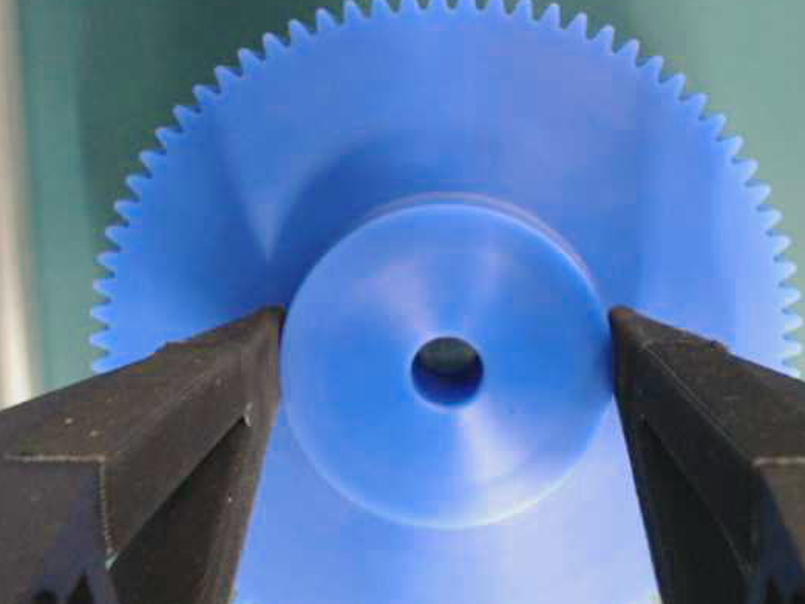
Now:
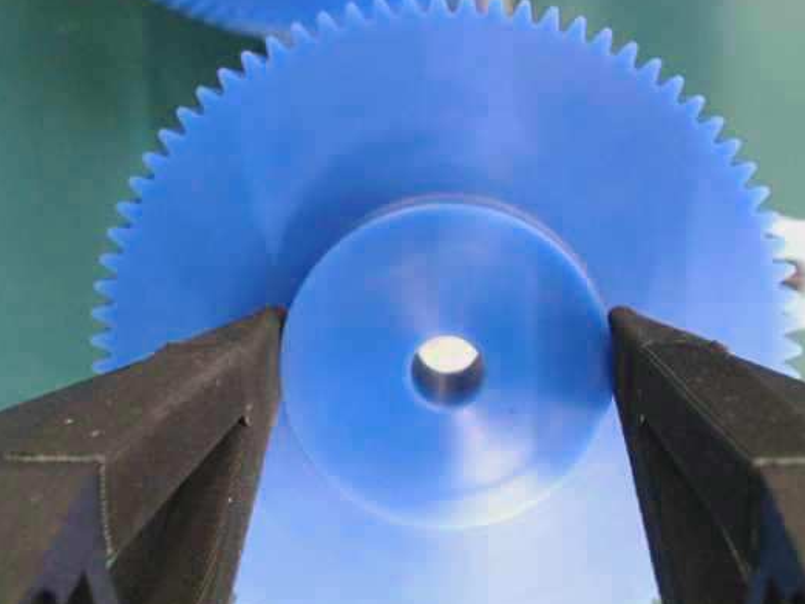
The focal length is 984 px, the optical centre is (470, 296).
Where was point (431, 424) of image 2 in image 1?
moved
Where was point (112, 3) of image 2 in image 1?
out of view
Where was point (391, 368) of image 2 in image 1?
moved
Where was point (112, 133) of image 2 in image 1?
out of view
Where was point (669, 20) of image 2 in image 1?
out of view
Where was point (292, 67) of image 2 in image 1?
moved
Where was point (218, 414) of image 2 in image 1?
on the gripper
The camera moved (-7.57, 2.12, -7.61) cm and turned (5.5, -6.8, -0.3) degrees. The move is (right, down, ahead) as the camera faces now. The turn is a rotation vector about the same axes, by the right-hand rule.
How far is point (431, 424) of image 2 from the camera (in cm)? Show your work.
Match in image 1: it moved, so can't triangulate
Depth by eye ≈ 15.5 cm
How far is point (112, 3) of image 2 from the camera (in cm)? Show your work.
Match in image 1: out of view, so can't triangulate
Depth by eye ≈ 27.5 cm
